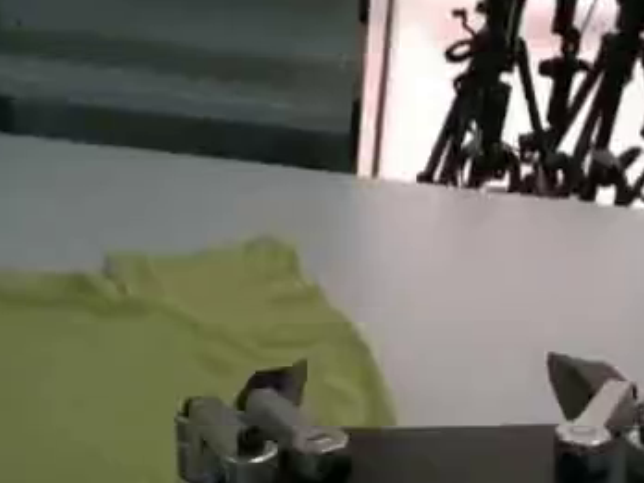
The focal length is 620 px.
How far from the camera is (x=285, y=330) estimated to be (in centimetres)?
45.1

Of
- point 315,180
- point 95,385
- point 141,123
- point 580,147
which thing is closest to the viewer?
point 95,385

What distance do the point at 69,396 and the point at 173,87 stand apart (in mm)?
934

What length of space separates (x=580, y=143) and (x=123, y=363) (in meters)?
1.053

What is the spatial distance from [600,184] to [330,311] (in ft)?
3.237

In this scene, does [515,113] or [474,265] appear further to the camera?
[515,113]

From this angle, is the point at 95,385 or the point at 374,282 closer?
the point at 95,385

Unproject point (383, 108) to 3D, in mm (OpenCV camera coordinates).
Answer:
(155, -325, 1496)

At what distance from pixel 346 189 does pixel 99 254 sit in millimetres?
263

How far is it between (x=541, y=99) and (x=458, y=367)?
41.79 inches

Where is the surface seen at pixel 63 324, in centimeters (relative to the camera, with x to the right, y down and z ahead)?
(-17.6, 5.8, 45.6)

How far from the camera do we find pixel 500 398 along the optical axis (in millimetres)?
394

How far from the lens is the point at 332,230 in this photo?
0.593 metres

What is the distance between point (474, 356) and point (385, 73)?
3.639 ft

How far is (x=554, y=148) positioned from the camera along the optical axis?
121.2 centimetres

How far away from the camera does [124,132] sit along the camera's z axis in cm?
158.1

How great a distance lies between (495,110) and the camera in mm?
1087

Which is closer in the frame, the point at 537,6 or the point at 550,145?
the point at 550,145

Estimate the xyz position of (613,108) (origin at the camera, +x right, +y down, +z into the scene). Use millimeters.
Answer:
(608, -279, 1205)

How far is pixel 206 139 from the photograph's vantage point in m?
1.554

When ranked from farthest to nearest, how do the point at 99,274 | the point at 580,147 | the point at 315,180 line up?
the point at 580,147 > the point at 315,180 > the point at 99,274

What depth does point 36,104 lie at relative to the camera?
1596mm

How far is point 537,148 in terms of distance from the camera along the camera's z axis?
47.67 inches
